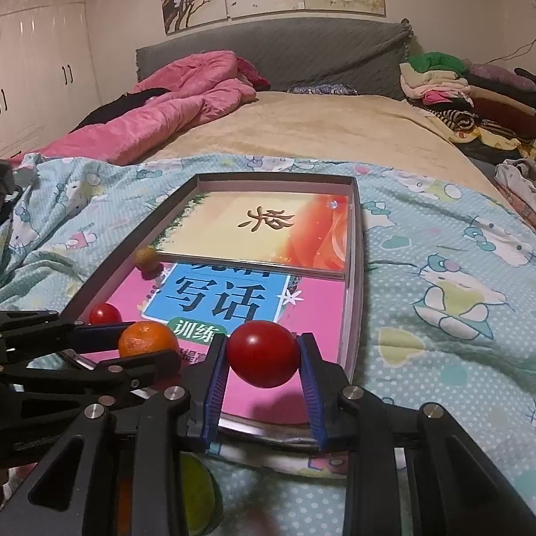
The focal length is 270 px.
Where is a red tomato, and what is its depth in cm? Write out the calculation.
Position in the image: (262, 349)
Opposite edges: (227, 354), (299, 354)
Apparent span = 299 - 227 = 72 px
Real span ≈ 3.0 cm
Depth = focal length · real span / apparent span = 270 · 3.0 / 72 = 11.2 cm
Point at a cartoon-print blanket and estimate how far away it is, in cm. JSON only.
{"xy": [477, 325], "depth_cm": 14.7}
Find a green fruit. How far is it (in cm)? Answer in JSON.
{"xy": [198, 487], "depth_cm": 10.5}
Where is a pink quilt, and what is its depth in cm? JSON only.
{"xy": [215, 72], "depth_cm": 123.6}
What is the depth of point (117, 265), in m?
0.244
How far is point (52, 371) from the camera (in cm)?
8.6
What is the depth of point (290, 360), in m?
0.105
